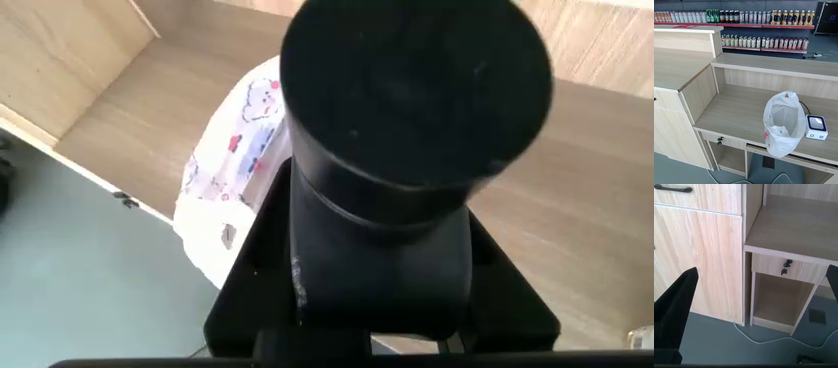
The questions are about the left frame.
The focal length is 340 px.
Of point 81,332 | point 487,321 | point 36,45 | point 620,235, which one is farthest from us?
point 81,332

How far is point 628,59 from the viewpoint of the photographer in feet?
1.366

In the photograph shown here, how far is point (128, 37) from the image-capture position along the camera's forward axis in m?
0.706

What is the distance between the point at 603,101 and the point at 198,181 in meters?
0.593

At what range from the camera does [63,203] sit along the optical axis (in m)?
1.423

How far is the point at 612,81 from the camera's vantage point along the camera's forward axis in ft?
1.468

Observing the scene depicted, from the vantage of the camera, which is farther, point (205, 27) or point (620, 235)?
point (205, 27)

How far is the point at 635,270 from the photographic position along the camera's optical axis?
39.1 centimetres

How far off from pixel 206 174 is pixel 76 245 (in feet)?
4.040

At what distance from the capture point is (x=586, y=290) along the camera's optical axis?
1.281 ft

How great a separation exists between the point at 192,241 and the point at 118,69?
20.88 inches

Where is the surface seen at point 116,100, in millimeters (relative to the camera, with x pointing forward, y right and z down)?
(675, -422, -165)

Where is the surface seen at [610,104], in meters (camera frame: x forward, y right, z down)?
(0.477, 0.417, -0.113)

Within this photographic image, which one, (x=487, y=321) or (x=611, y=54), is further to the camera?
(x=611, y=54)

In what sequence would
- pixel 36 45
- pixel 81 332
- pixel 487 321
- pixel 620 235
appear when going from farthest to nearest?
1. pixel 81 332
2. pixel 36 45
3. pixel 620 235
4. pixel 487 321

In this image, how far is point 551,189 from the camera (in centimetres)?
45.1

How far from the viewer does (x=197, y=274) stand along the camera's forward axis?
1.187 meters

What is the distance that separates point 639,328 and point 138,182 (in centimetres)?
72.1

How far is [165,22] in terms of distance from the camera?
739mm

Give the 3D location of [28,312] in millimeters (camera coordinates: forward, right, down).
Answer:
(1237, -1101, 488)

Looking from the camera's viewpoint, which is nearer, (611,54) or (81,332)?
(611,54)

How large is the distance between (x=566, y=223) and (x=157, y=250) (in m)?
1.273

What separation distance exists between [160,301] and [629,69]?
135.7 cm
